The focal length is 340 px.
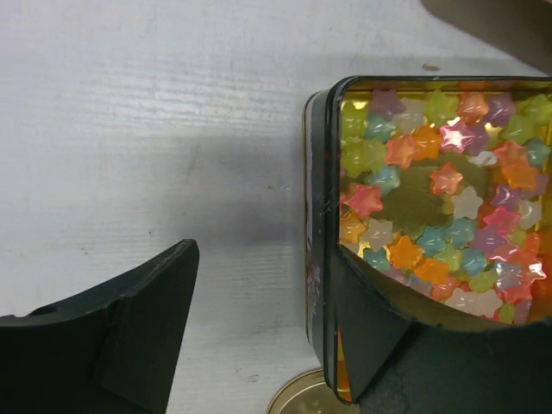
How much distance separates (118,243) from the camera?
19.6cm

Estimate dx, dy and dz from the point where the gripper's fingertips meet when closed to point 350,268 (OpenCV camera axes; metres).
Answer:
(0.030, 0.002, -0.038)

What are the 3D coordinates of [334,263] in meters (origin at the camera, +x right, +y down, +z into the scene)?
(0.025, 0.022, 0.144)

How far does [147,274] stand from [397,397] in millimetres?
74

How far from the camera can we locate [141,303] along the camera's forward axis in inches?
3.56

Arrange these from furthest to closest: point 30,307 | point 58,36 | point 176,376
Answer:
point 176,376 > point 30,307 > point 58,36

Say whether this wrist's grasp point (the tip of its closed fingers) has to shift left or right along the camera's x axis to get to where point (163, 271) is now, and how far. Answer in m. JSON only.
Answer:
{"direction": "left", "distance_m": 0.030}

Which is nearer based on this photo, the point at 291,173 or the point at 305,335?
the point at 291,173

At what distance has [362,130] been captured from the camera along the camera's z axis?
0.654 feet

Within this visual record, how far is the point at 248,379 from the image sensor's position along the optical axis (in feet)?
0.750

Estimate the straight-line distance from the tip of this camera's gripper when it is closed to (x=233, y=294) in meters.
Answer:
0.077

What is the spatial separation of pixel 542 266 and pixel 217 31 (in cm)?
26.3

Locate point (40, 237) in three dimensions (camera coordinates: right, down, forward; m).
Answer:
(-0.131, 0.015, 0.188)

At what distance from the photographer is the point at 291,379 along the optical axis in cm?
23.4

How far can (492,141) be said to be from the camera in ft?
0.709

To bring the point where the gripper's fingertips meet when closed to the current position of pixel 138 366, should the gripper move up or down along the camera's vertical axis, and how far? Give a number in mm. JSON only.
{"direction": "down", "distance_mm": 24}

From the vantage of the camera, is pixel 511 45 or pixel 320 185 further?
pixel 511 45

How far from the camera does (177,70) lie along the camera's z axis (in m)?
0.183

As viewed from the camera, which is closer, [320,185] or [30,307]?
[320,185]

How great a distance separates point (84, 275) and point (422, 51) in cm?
24.2

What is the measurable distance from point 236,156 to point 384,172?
9.0 cm

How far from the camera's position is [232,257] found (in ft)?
0.688

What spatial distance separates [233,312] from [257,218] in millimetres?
63

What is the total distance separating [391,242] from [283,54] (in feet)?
0.431

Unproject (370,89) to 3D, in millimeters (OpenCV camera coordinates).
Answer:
(55, -69, 192)

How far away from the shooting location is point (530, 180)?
0.735ft

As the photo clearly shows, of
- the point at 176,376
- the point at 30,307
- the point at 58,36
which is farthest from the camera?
the point at 176,376
